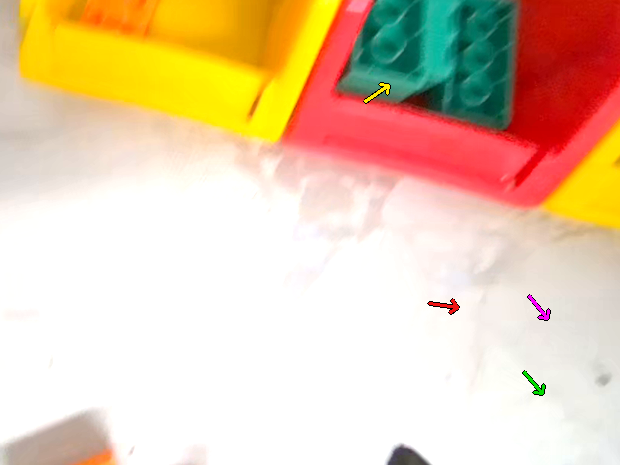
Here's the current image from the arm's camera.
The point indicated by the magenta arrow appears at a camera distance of 30.6 cm.
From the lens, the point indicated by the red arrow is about 28.9 cm away.
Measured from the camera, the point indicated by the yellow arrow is 23.4 cm away.
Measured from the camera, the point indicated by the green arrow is 30.1 cm away.
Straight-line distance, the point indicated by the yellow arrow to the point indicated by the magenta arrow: 14.5 cm.
